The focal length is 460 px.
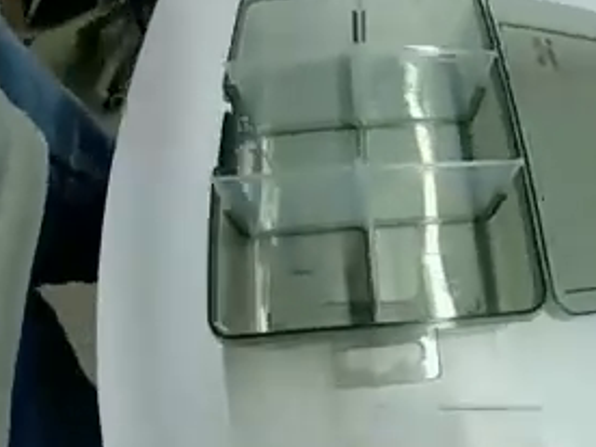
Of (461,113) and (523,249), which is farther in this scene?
(461,113)

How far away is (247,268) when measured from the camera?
201 mm

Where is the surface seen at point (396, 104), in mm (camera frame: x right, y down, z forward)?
(45, -58, 213)

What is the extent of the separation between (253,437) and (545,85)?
215 mm

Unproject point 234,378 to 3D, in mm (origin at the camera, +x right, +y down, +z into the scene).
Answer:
(-30, 65, 188)

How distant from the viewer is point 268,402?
18.2 cm

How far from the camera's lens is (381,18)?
21.7cm

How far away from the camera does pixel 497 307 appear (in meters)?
0.180

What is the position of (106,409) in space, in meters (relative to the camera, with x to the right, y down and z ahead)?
(-0.096, 0.082, 0.191)

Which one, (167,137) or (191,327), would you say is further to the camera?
(167,137)

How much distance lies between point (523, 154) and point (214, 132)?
152mm

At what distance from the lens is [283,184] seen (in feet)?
0.540

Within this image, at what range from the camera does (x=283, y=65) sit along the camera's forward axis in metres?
0.178

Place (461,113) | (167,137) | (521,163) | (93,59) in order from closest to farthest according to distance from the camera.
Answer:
(521,163)
(461,113)
(167,137)
(93,59)

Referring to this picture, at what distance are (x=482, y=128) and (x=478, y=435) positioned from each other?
0.454ft

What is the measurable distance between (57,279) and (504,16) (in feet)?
1.327

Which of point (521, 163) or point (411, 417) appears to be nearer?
point (521, 163)

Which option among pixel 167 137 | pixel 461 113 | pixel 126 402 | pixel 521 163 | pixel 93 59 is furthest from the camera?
pixel 93 59

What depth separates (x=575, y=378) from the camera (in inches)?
6.45

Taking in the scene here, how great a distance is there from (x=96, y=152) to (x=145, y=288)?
0.747 feet

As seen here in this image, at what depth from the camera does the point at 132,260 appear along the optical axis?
0.706 feet

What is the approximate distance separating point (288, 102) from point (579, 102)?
5.74 inches

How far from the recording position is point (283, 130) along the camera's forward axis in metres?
0.226
